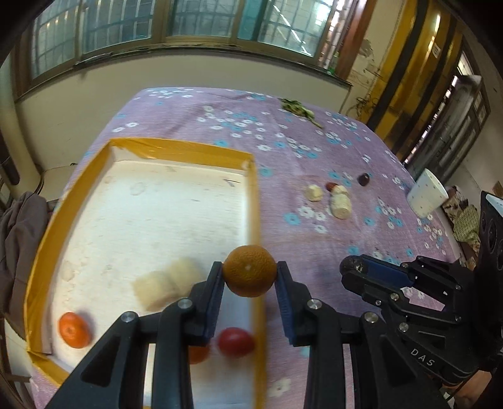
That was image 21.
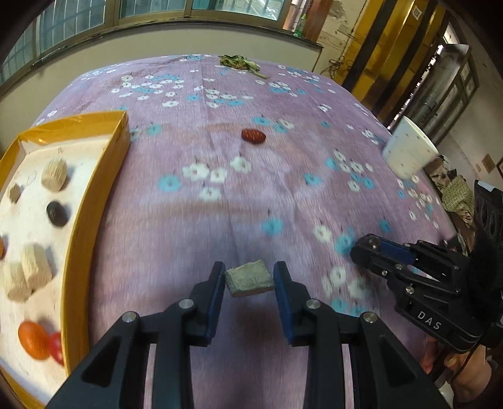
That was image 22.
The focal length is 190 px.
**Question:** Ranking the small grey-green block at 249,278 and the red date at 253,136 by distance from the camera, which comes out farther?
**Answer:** red date

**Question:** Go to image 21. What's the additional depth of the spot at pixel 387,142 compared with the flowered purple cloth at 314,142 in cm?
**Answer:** 70.2

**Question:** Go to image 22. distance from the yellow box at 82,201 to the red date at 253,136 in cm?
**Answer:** 19.2

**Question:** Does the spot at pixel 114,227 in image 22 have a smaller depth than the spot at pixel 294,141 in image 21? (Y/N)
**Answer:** Y

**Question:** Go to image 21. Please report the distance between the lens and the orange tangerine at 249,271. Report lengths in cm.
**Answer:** 10.3

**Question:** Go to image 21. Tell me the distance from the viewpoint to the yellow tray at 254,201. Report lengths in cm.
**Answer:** 22.0

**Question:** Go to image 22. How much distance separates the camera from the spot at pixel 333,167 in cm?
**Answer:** 24.1

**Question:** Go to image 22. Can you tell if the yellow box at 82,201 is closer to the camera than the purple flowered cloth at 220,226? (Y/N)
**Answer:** Y

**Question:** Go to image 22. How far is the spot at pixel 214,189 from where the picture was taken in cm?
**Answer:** 17.8

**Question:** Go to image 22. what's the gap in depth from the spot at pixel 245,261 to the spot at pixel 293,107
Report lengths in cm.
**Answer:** 16.5

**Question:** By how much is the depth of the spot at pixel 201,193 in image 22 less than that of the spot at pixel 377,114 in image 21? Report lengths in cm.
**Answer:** 94.5

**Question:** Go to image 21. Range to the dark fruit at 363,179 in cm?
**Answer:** 34.9

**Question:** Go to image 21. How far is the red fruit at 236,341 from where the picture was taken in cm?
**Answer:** 13.3

